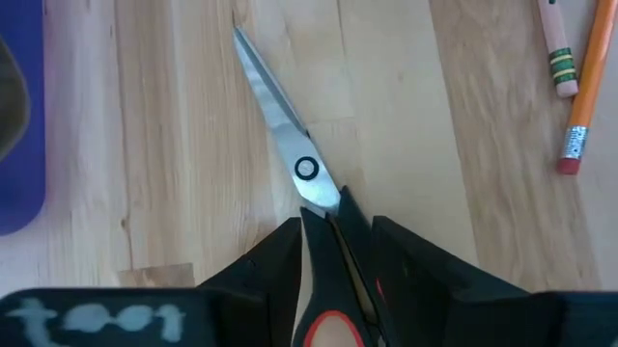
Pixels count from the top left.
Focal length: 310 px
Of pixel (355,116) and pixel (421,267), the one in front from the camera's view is pixel (421,267).
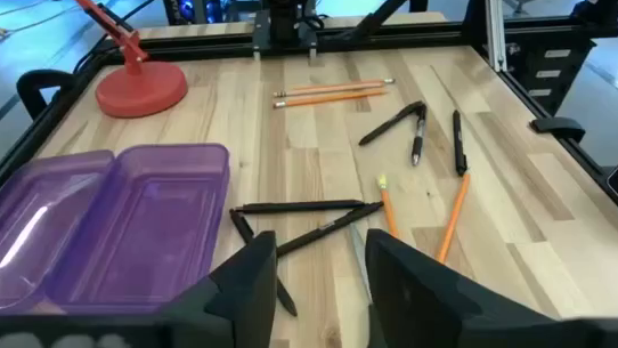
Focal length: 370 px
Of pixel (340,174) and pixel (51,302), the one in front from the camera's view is pixel (51,302).
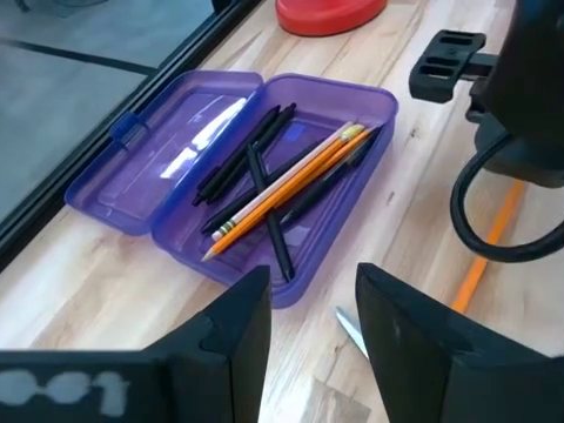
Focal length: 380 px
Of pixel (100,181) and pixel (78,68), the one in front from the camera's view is pixel (100,181).
